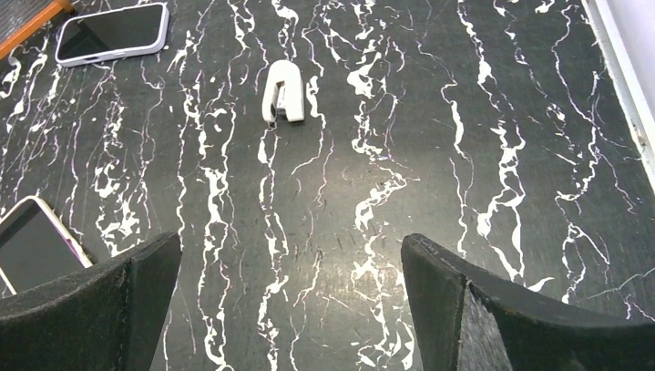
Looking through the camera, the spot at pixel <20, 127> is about 47.9 cm away.
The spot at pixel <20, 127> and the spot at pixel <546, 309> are 59.8 cm apart.
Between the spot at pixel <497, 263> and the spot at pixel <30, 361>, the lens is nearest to the spot at pixel <30, 361>.
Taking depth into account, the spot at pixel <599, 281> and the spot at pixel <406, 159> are 18.7 cm apart.
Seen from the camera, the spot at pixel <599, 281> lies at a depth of 32.5 cm.
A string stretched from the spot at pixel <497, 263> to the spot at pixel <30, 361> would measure 34.1 cm.
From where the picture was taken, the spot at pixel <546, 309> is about 7.5 cm away.
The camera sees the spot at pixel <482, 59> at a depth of 41.7 cm.
